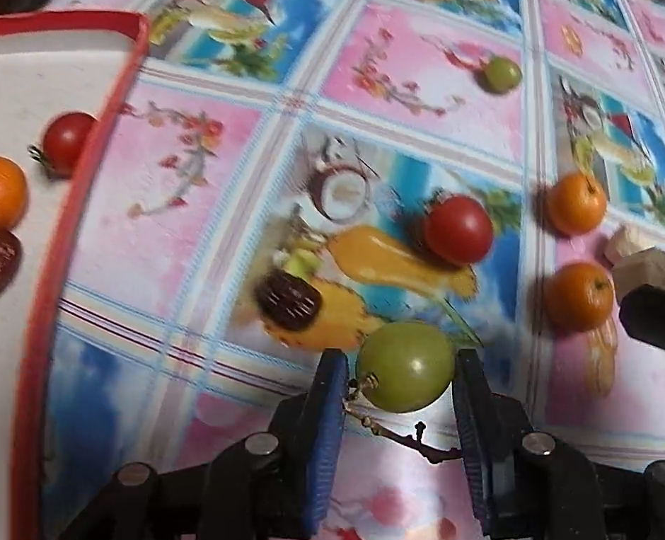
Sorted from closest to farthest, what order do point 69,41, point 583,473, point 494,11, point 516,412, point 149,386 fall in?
point 583,473
point 516,412
point 149,386
point 69,41
point 494,11

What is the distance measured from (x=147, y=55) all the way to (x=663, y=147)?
39.8cm

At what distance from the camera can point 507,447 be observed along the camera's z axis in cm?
7.5

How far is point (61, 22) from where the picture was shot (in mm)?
207

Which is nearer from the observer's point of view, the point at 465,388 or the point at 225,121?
the point at 465,388

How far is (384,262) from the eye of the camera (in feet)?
0.655

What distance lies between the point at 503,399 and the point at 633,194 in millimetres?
238

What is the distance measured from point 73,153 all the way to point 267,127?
10.3 cm

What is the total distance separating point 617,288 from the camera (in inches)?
4.96

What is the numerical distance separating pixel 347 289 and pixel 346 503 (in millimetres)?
91

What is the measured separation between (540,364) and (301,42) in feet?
0.782

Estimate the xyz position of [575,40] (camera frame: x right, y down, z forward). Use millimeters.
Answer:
(220, -215, 319)

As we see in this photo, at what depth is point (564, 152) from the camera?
24.9 cm

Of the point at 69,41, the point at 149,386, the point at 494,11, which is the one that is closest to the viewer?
the point at 149,386

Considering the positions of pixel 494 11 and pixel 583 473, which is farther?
pixel 494 11

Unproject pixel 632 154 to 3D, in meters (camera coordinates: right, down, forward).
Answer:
(0.222, -0.086, 0.262)

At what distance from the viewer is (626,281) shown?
12.3cm

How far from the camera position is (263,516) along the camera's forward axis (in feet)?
0.227

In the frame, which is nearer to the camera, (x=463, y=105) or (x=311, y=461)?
(x=311, y=461)

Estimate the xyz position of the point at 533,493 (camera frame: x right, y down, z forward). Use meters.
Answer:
(0.035, 0.042, 0.066)

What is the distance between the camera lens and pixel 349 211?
209mm

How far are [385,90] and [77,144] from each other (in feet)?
0.580

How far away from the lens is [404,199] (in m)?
0.216
